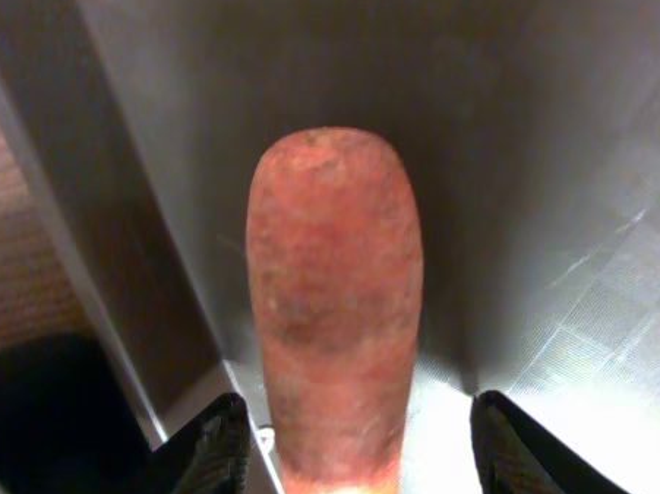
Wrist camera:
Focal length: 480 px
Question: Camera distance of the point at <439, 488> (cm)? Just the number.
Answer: 11.0

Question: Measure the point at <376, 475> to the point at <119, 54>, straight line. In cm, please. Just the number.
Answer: 9.4

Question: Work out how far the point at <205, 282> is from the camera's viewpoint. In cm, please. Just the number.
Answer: 10.7

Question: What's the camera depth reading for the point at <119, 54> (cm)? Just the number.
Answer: 9.6

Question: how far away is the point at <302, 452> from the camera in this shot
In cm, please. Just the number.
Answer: 8.4

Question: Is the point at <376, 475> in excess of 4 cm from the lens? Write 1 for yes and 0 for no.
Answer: 1

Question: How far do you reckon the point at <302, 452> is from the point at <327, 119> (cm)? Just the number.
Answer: 6.1

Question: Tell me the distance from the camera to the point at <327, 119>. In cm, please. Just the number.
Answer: 9.1

